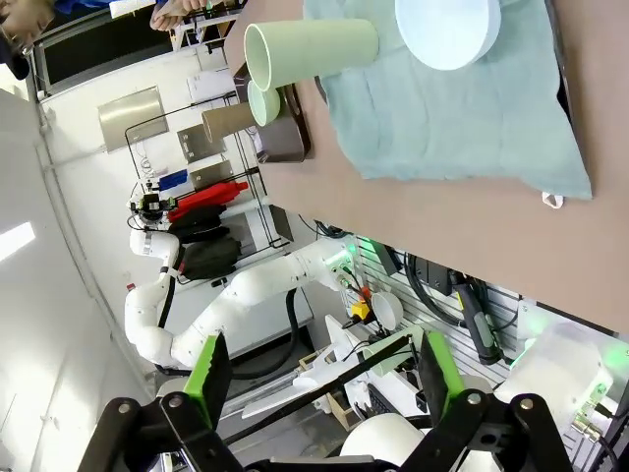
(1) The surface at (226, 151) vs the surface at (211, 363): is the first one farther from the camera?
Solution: yes
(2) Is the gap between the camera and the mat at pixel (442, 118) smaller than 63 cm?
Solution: yes
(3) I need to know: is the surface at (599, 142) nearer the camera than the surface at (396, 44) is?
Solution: yes
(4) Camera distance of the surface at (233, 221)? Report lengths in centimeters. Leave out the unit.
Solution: 432.1
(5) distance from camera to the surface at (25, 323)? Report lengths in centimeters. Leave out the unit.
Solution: 188.6
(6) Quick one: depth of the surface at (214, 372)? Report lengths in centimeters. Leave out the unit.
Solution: 12.0
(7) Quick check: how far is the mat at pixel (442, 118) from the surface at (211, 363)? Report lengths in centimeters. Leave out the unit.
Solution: 36.3
